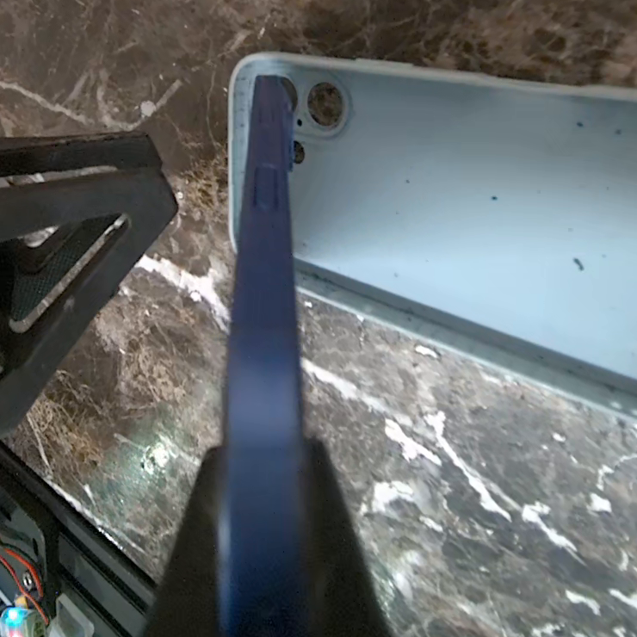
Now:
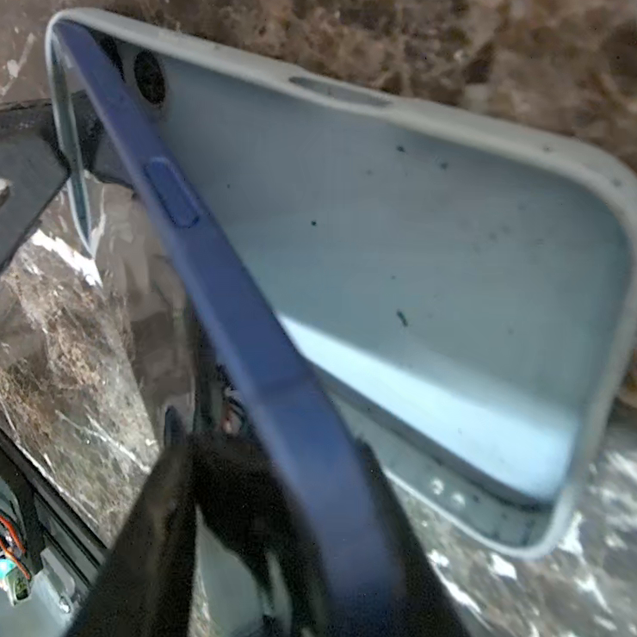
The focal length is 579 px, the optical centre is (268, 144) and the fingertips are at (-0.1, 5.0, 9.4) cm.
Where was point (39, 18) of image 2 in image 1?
[190, 67]
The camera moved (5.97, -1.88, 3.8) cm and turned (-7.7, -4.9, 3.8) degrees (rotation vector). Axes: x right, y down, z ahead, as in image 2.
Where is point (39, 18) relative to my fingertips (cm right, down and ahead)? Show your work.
In image 1: (190, 67)
Lens distortion: small
Without the rotation = (190, 67) rotated by (7.7, 4.9, -3.8) degrees = (231, -9)
Disparity in x = 231 − 39 = 192 px
Pixels from centre = 231 − 268 = -37 px
Depth = (focal length × move right − pixels from centre × move ahead) ÷ disparity = (579 × 5.97 − (-37) × 3.8) ÷ 192 = (3456.63 − (-140.6)) ÷ 192 = 3597.23 ÷ 192 = 18.7 cm
Right of the camera ≈ -7.5 cm
Down from the camera ≈ -3.8 cm
From the fingertips = (right, down, depth) − fingertips = (-7.5, -3.8, 18.7) − (-0.1, 5.0, 9.4) = (-7.4, -8.8, 9.3) cm
If I closed now, would that point be between the fingertips? no
